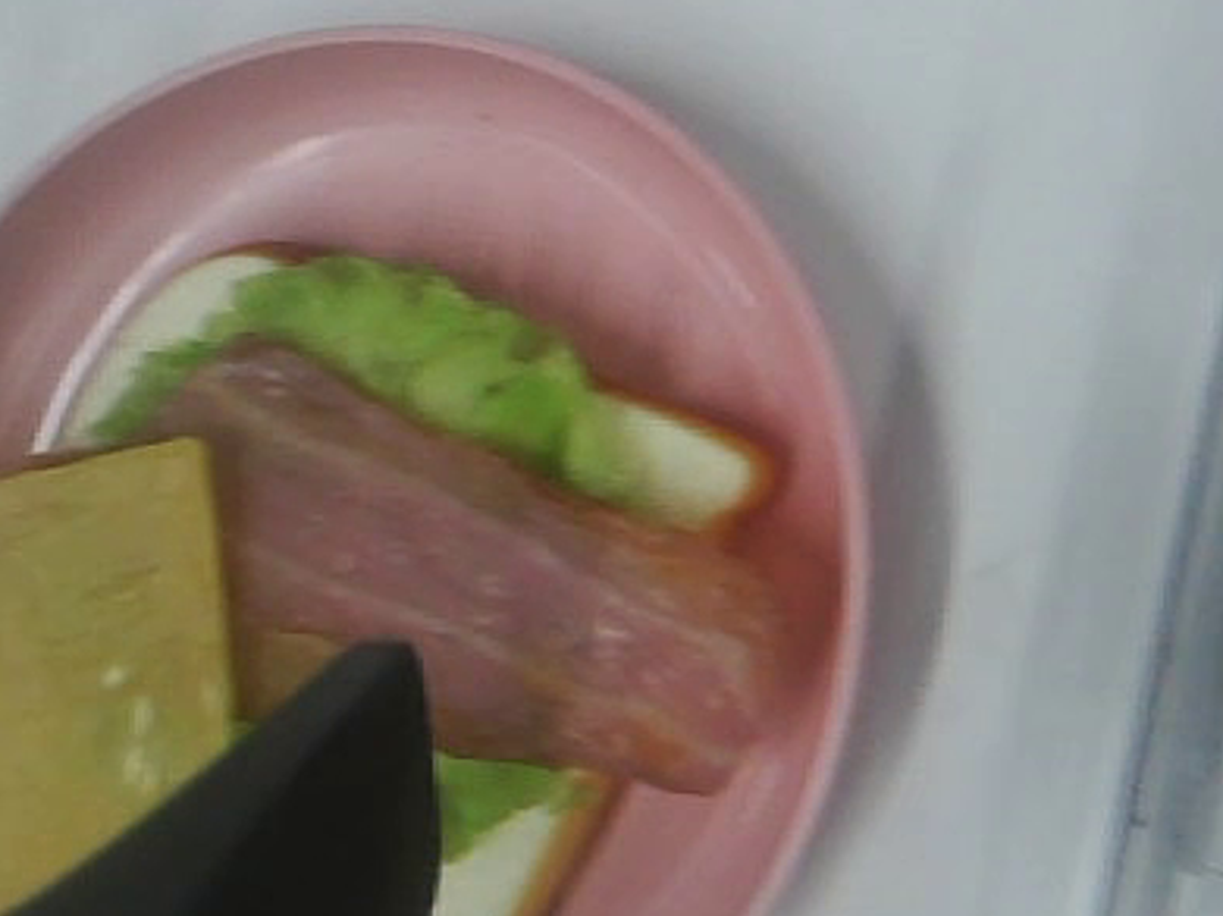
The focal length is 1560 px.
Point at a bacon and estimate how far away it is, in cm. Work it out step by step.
Pixel: (584, 635)
Endpoints: (217, 485), (756, 732)
Span in pixels = sqrt((756 - 217)**2 + (732 - 485)**2) = 593 px
True span ~ 11.2 cm
Depth = focal length * true span / span in pixels = 1560 * 11.2 / 593 = 29.5 cm
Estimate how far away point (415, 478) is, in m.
0.29
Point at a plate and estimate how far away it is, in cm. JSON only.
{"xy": [481, 161], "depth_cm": 31.8}
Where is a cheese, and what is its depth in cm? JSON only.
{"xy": [26, 682], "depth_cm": 29.4}
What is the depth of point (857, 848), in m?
0.30
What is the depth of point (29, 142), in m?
0.35
